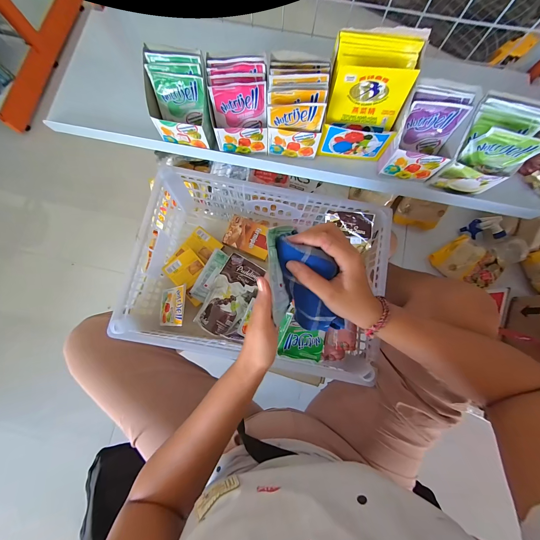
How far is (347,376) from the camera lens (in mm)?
386

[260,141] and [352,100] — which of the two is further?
[260,141]

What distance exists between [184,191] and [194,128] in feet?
0.54

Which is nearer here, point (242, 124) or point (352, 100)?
point (352, 100)

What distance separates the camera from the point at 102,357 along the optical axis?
1.334 ft

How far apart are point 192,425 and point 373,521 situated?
201 mm

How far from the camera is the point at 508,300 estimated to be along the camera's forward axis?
0.61 m

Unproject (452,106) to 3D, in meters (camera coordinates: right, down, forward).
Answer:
(0.247, -0.222, 0.324)

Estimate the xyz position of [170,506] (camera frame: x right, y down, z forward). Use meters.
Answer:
(-0.106, 0.253, 0.256)

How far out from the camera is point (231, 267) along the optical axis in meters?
0.51

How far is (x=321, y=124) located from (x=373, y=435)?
1.584 ft

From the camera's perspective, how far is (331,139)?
0.38 meters

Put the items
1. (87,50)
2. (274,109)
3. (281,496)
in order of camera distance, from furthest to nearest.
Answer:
1. (87,50)
2. (274,109)
3. (281,496)

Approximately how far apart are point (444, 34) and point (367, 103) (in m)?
1.27

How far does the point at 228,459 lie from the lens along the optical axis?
14.00 inches

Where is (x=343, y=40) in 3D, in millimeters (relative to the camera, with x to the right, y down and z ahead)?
(93, -289, 302)

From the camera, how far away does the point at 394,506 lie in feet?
0.70

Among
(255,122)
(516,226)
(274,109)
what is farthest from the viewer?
(516,226)

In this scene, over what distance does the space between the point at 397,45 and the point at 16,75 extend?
138.7cm

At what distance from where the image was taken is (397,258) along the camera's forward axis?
82.8 cm

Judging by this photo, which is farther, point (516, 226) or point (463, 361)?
point (516, 226)

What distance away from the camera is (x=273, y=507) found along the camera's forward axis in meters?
0.20

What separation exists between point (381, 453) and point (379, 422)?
1.87 inches
